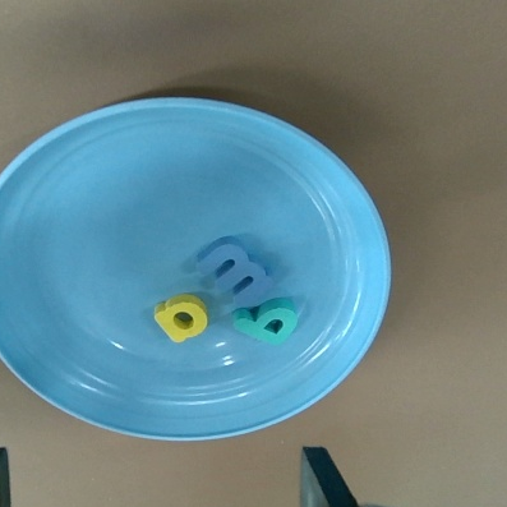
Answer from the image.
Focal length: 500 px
<question>How far sideways, vertically and forward or back is the blue plate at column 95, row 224 from the tool tip, in centimetres? Use a full sentence.</question>
<answer>Your fingertips get to the blue plate if you move the hand 3.3 cm left, 7.8 cm up and 7.5 cm forward.</answer>
